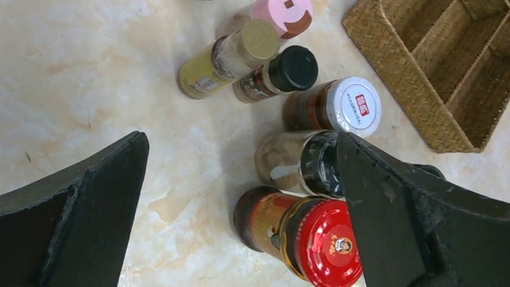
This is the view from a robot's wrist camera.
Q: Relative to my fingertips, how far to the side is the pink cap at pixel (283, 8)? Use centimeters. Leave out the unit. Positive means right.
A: 3.7
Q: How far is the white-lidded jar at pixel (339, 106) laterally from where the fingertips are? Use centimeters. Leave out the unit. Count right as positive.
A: 9.3
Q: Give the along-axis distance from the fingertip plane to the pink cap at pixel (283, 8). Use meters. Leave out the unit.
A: 0.171
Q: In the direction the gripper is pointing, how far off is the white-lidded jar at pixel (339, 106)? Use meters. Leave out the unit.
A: 0.120
